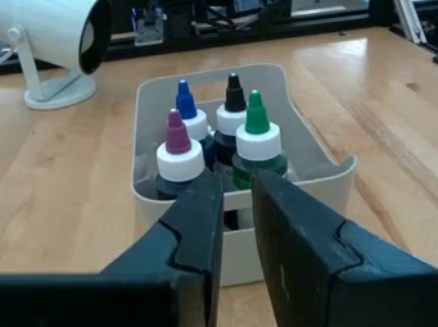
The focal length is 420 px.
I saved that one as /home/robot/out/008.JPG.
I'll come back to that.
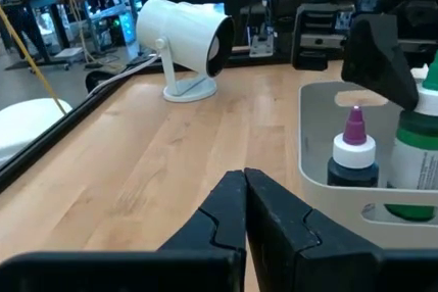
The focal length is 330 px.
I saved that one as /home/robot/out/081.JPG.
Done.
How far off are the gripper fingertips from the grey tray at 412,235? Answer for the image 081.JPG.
Around 0.195 meters.
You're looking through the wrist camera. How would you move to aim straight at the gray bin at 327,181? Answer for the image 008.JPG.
Right: 0.068 meters, then down: 0.071 meters.
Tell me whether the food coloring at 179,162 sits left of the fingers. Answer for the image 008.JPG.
Yes.
